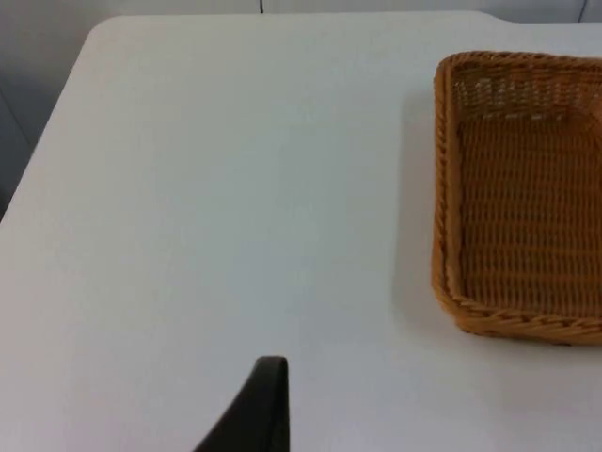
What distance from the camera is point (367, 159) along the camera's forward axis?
0.568 metres

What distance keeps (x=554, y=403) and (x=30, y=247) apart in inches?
17.54

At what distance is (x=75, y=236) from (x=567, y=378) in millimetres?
421

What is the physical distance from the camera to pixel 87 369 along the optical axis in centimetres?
44.1

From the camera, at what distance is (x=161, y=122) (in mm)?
612

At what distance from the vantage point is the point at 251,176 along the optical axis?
1.833 feet

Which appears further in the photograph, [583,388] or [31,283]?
[31,283]

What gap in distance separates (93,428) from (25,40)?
1.880ft

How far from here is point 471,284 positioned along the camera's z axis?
0.461 metres

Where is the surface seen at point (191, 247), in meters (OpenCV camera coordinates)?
(-0.100, 0.009, 0.509)

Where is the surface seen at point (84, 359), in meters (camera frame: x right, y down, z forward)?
(-0.169, 0.094, 0.446)

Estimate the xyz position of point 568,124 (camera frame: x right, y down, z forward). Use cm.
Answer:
(25.8, -10.9, 56.9)

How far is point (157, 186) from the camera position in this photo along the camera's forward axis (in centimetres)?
55.4

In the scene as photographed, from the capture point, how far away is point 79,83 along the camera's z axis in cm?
65.8

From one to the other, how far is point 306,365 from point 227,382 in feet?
0.197

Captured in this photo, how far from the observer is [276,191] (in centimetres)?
54.6

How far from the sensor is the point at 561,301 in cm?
45.1

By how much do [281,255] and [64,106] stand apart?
0.317 meters

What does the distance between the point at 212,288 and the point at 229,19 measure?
40.0 cm

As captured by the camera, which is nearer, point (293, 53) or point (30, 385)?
point (30, 385)

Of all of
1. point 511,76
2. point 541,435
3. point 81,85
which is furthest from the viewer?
point 81,85

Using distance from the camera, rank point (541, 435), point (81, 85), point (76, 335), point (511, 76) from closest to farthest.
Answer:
point (541, 435)
point (76, 335)
point (511, 76)
point (81, 85)

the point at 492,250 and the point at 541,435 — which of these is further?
the point at 492,250
